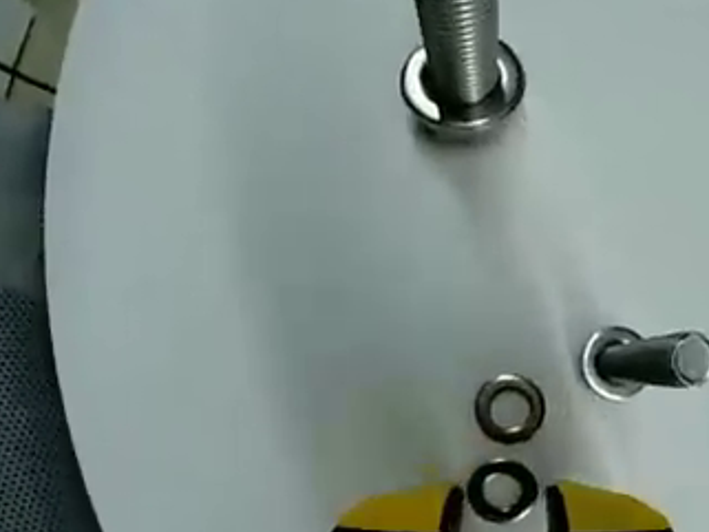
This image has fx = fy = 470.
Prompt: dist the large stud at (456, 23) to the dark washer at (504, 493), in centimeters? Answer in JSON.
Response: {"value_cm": 12.2}

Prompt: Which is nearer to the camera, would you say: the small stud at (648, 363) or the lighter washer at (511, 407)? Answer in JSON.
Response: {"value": "small stud"}

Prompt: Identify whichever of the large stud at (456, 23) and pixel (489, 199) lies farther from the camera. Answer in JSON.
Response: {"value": "pixel (489, 199)"}

